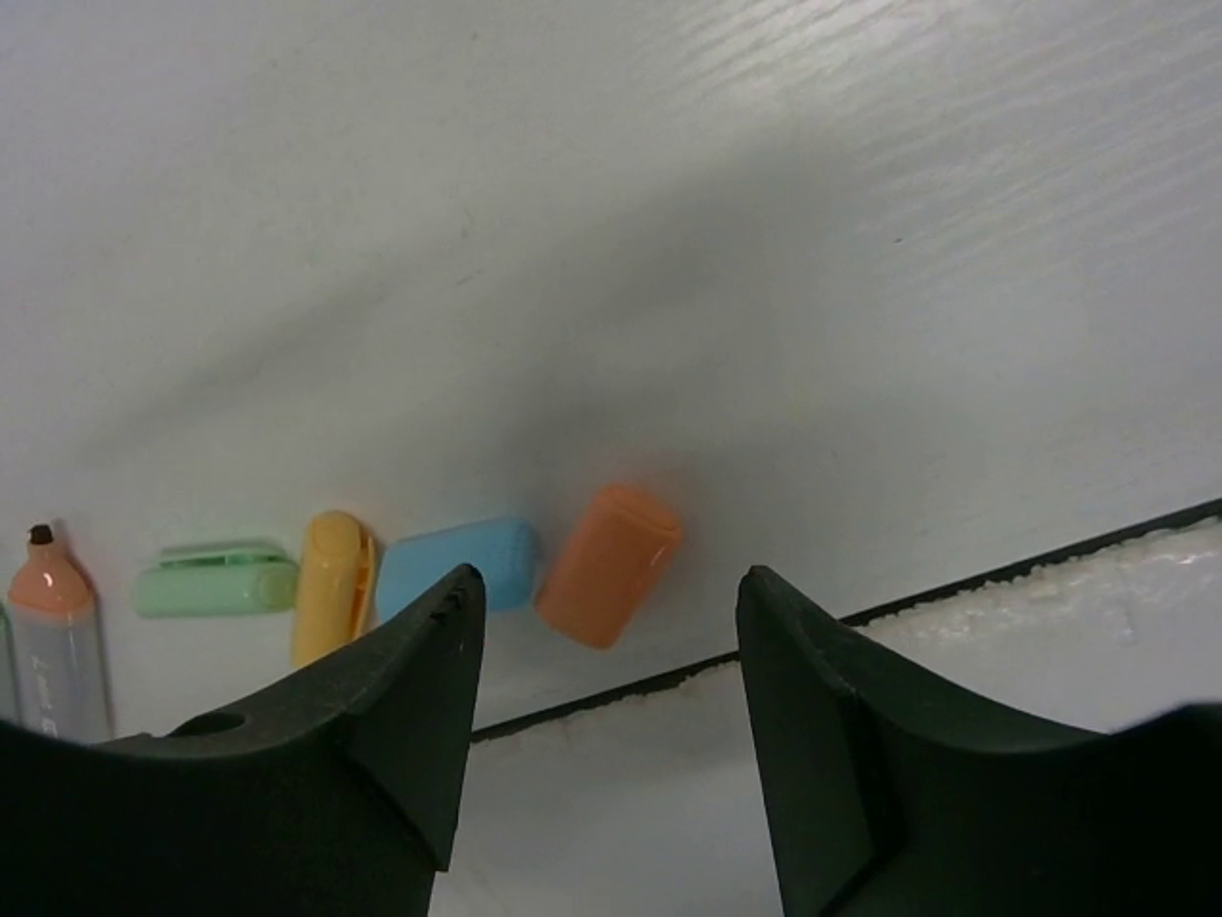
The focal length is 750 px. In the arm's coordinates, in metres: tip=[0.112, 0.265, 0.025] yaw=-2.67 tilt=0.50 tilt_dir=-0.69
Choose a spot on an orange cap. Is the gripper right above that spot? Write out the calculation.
Orange cap: at (617, 554)
Spot straight below the gripper: (639, 514)
Gap right in the picture ~ -0.004 m
Gap up in the picture ~ -0.010 m
Picture right, in the arm's axes = (cos(yaw), sin(yaw)) = (cos(-2.67), sin(-2.67)) = (-0.891, -0.454)
Picture up, in the arm's axes = (-sin(yaw), cos(yaw)) = (0.454, -0.891)
Move = gap right * picture right + gap up * picture up = -0.004 * (-0.891, -0.454) + (-0.010) * (0.454, -0.891) = (-0.001, 0.011) m
Goal = tip + move = (0.112, 0.265) + (-0.001, 0.011) = (0.111, 0.276) m
Length of the move = sqrt((-0.001)**2 + 0.011**2) = 0.011 m
Lined up (within 0.02 m)? 0.011 < 0.02, so yes
